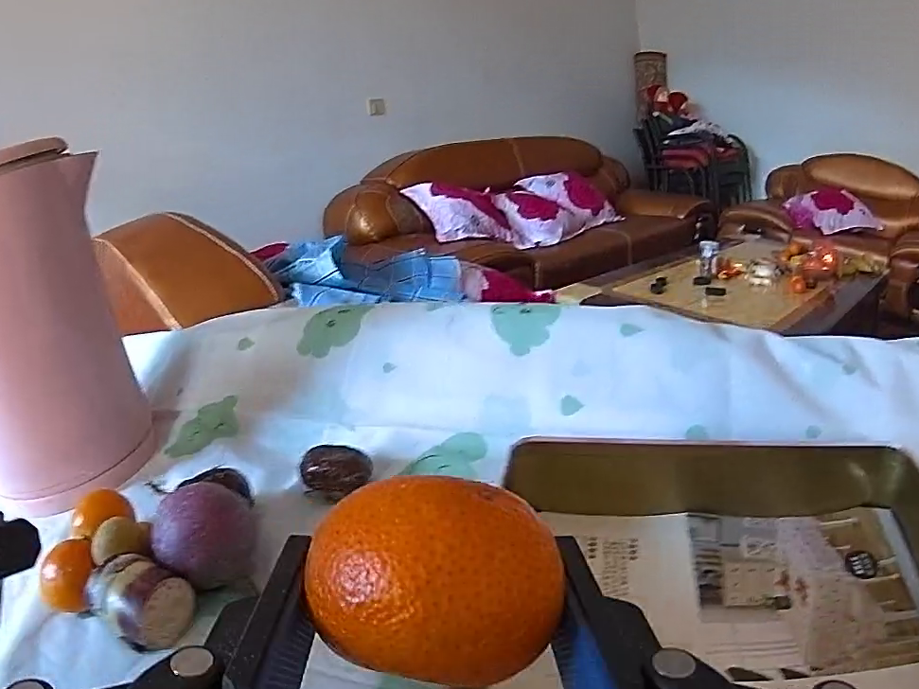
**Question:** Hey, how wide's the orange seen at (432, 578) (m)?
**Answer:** 0.044 metres

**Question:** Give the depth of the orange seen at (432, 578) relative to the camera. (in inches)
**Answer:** 3.5 inches

